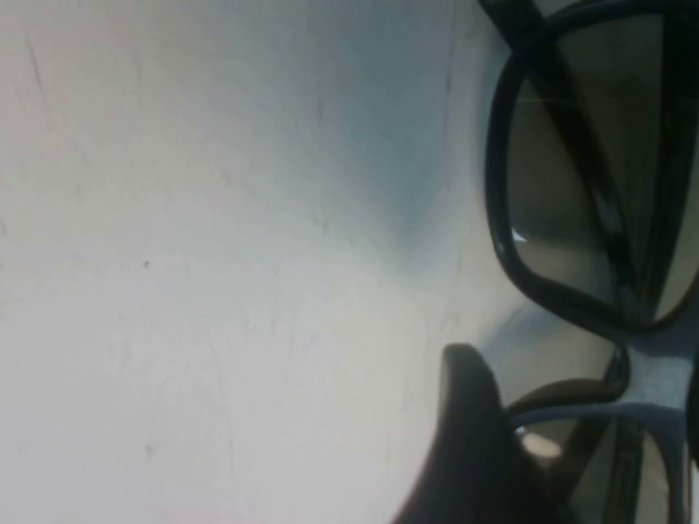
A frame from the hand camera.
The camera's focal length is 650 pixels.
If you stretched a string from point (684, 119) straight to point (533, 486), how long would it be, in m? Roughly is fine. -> 0.09 m
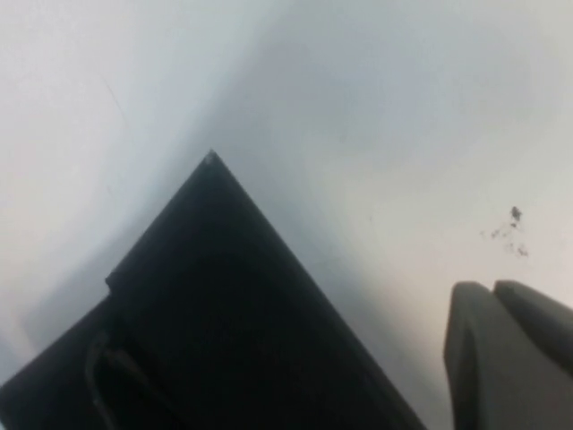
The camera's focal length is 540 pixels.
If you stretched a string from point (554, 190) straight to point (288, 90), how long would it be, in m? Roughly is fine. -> 0.10 m
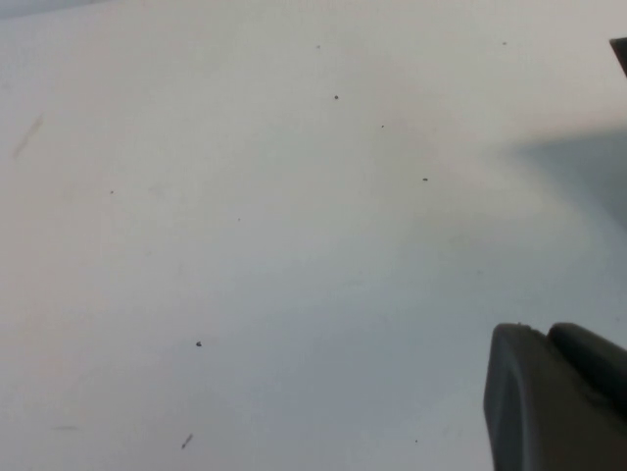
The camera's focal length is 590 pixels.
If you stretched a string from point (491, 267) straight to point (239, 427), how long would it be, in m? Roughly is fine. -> 0.14 m
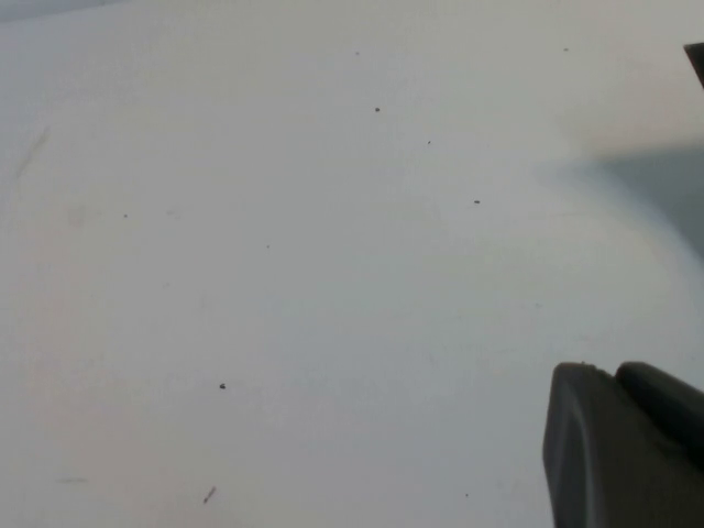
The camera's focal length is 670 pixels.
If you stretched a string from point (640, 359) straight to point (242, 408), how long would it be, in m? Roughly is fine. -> 0.16 m
